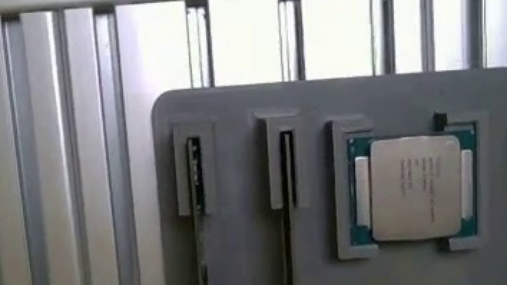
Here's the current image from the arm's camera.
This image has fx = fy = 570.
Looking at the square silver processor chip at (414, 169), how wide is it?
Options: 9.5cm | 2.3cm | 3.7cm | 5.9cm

3.7cm

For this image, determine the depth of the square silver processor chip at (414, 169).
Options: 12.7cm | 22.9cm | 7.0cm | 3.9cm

22.9cm

